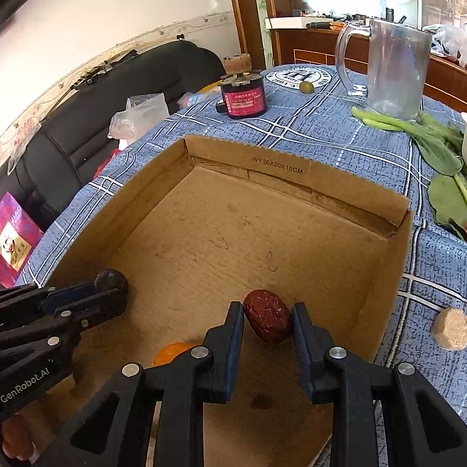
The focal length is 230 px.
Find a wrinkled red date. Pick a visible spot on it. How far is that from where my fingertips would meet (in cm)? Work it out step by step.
Where the fingertips would meet: pixel (266, 311), depth ≈ 12.9 cm
Wrinkled red date: pixel (267, 313), depth ≈ 11.1 cm
Forward = object depth - fingertip depth = 11.1 - 12.9 = -1.8 cm
Right of the fingertips ≈ 0.0 cm
Down from the fingertips ≈ -0.4 cm
Straight-line distance = sqrt(forward^2 + right^2 + down^2) = sqrt((-1.8)^2 + 0.0^2 + (-0.4)^2) = 1.8 cm
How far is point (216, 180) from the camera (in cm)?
20.2
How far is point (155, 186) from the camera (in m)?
0.189
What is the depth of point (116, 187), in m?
0.221
